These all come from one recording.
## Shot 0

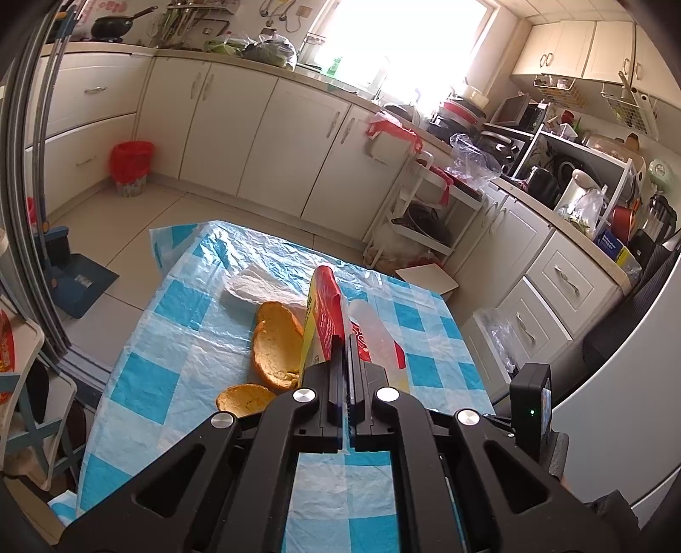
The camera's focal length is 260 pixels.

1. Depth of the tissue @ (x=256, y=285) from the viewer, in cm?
The range from the camera to the tissue @ (x=256, y=285) is 33.1 centimeters.
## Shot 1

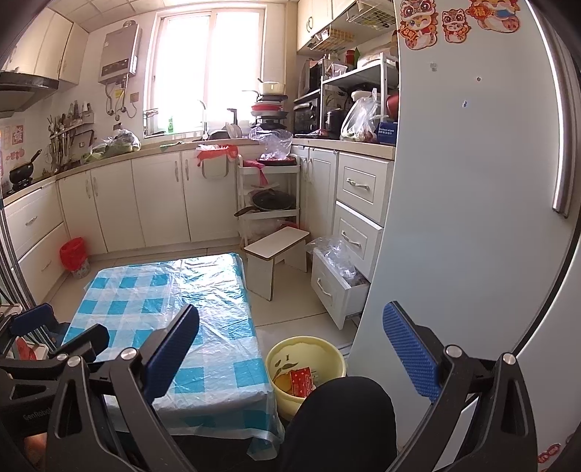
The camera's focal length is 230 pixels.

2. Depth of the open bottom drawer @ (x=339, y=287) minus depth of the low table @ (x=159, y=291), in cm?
Behind the low table @ (x=159, y=291), at a greater camera distance, sits the open bottom drawer @ (x=339, y=287), by 30.0 centimeters.
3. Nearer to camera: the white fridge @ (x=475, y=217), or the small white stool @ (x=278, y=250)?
In the depth comparison of the white fridge @ (x=475, y=217) and the small white stool @ (x=278, y=250), the closer one is the white fridge.
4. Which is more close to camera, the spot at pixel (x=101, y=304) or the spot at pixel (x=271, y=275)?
Measured from the camera, the closer of the spot at pixel (x=101, y=304) and the spot at pixel (x=271, y=275) is the spot at pixel (x=101, y=304).
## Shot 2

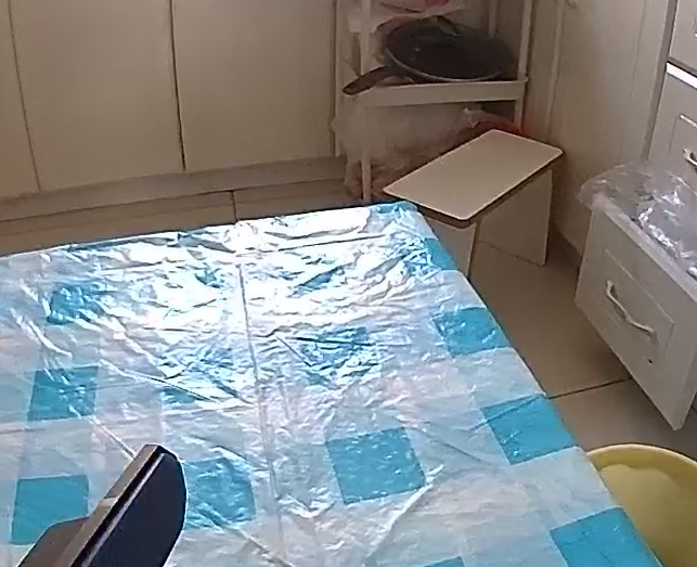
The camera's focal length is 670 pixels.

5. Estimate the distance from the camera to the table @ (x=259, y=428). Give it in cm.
The distance between the lens and the table @ (x=259, y=428) is 45.8 centimeters.
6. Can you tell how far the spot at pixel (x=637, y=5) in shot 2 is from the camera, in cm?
The depth of the spot at pixel (x=637, y=5) in shot 2 is 93.8 centimeters.
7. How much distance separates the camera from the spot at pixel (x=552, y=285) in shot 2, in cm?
In camera coordinates, the spot at pixel (x=552, y=285) in shot 2 has a depth of 131.3 centimeters.
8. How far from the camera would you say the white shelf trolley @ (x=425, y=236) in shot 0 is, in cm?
The white shelf trolley @ (x=425, y=236) in shot 0 has a depth from the camera of 118.2 centimeters.
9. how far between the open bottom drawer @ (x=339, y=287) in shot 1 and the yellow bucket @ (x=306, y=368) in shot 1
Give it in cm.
The distance separating the open bottom drawer @ (x=339, y=287) in shot 1 and the yellow bucket @ (x=306, y=368) in shot 1 is roughly 32.8 centimeters.
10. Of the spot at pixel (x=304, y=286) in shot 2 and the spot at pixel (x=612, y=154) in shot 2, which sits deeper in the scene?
Between the spot at pixel (x=612, y=154) in shot 2 and the spot at pixel (x=304, y=286) in shot 2, the one that lies farther from the camera is the spot at pixel (x=612, y=154) in shot 2.
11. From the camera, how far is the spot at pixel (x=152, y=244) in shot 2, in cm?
From the lens, the spot at pixel (x=152, y=244) in shot 2 is about 65.1 centimeters away.
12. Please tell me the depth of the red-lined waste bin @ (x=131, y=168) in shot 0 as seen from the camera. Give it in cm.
The red-lined waste bin @ (x=131, y=168) in shot 0 lies at roughly 90.0 centimeters from the camera.
